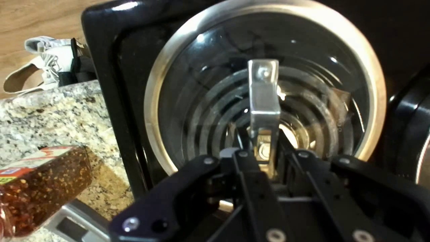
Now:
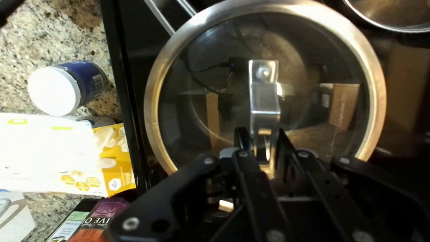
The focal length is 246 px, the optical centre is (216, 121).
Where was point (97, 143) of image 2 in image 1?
out of view
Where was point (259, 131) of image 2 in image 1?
moved
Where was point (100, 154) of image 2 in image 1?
out of view
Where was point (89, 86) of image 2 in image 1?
out of view
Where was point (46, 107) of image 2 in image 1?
out of view
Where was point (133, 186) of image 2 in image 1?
out of view
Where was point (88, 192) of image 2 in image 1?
out of view
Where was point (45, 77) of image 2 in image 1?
out of view
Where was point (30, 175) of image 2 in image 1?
out of view
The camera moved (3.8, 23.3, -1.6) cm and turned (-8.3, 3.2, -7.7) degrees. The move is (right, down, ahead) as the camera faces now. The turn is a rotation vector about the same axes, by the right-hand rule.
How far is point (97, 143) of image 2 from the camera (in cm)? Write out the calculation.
Match in image 1: out of view, so can't triangulate
Depth by eye ≈ 37.2 cm
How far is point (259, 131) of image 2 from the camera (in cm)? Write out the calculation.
Match in image 1: it moved, so can't triangulate
Depth by eye ≈ 15.2 cm
